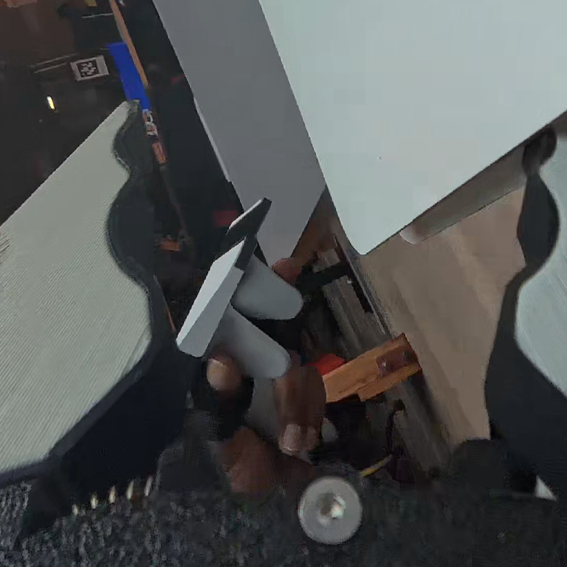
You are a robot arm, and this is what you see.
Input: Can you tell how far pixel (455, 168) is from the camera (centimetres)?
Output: It's about 12.9cm away.
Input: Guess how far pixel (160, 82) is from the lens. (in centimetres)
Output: Roughly 406.8cm from the viewpoint.
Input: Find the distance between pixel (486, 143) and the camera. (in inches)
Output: Roughly 4.6in.
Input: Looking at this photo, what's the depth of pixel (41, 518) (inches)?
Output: 2.6in, roughly.
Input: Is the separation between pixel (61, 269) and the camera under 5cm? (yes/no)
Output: no
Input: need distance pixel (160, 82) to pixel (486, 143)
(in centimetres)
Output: 434.9cm or so.
